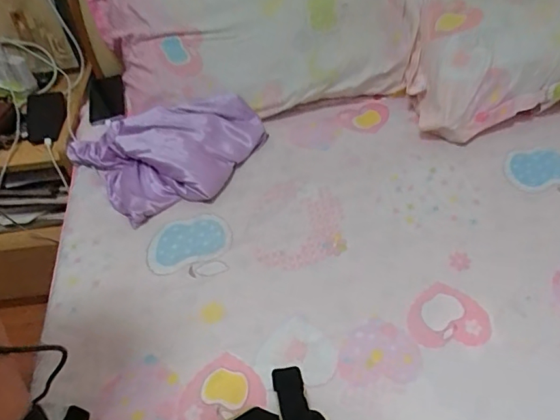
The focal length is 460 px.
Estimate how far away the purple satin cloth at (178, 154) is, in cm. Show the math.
Edges: (72, 162), (243, 99)
Actual size: about 32.7 cm
Size in pixels = sqrt((243 - 72)^2 + (162 - 99)^2) = 182 px
Depth = focal length * actual size / size in pixels = 460 * 32.7 / 182 = 82.6 cm
